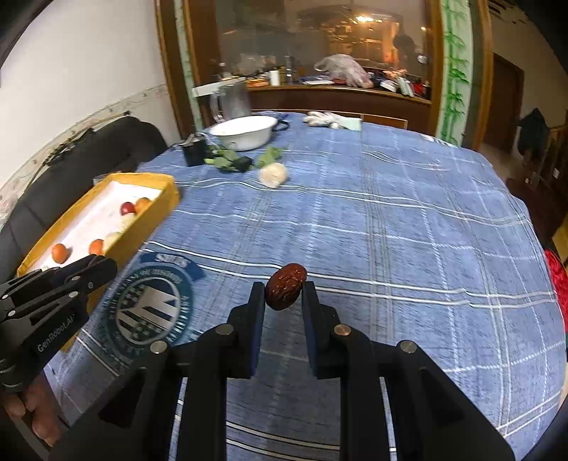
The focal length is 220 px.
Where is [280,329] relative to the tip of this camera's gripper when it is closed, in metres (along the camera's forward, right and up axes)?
(0.031, -0.002, -0.038)

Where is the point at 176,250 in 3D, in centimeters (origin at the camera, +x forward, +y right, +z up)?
(23.3, -12.1, -1.9)

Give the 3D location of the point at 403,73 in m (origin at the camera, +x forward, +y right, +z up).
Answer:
(0.617, 0.509, 0.669)

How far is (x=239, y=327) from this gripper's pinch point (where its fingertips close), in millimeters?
53

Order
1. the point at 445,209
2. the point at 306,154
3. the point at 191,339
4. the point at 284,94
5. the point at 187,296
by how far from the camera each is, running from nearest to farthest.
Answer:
the point at 191,339, the point at 187,296, the point at 445,209, the point at 306,154, the point at 284,94

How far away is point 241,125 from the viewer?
0.45 m

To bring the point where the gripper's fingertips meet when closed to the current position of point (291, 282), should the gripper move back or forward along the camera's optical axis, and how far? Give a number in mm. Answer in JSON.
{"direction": "back", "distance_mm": 18}

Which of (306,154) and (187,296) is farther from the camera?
(306,154)

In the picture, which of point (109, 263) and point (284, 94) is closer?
point (109, 263)

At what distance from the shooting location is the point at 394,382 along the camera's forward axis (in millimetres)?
54

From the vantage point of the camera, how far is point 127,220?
24.3 centimetres

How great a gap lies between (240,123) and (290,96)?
446mm

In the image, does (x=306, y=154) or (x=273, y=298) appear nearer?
(x=273, y=298)

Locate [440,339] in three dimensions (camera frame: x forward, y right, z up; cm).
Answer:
(13.1, 13.3, -8.8)

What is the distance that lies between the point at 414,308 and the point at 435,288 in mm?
35

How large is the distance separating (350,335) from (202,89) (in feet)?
3.79

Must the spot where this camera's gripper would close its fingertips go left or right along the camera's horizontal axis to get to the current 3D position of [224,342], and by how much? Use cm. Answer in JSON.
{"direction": "left", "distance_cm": 2.1}

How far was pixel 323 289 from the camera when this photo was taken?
0.18m

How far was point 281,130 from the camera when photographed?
0.49 meters

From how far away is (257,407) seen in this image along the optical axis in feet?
0.38

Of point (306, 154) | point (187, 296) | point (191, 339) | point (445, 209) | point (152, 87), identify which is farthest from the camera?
point (152, 87)

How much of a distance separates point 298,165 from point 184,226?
0.668ft

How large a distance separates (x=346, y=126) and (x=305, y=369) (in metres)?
0.51

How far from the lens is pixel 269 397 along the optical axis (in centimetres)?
12.0

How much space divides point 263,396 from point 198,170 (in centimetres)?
36.9

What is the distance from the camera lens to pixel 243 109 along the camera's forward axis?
0.47 m

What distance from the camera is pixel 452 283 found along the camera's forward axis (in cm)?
16.6
